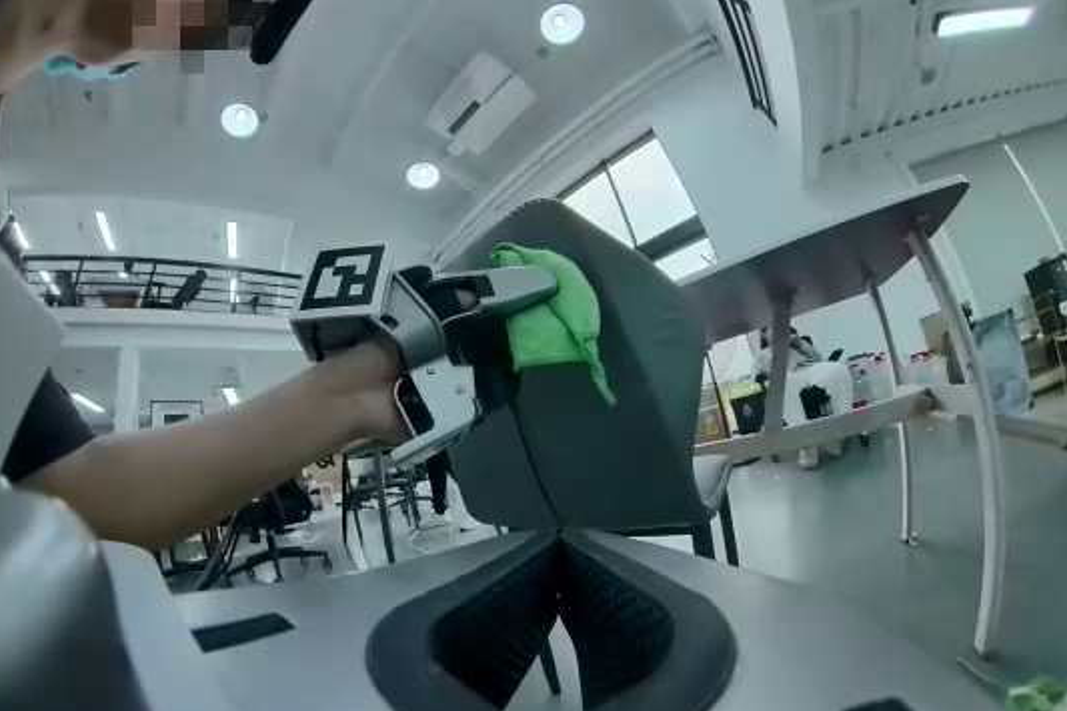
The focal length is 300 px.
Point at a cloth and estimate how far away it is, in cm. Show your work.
Pixel: (553, 321)
Edges: (508, 332), (598, 316)
Size in pixels = √((598 − 508)² + (332 − 316)²) = 91 px
Real size ≈ 7.6 cm
Depth = focal length × real size ÷ size in pixels = 300 × 7.6 ÷ 91 = 25.1 cm
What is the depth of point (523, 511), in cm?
42.3
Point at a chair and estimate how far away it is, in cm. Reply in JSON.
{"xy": [637, 411], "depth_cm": 30.4}
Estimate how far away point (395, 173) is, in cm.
478.8
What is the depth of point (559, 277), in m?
0.254
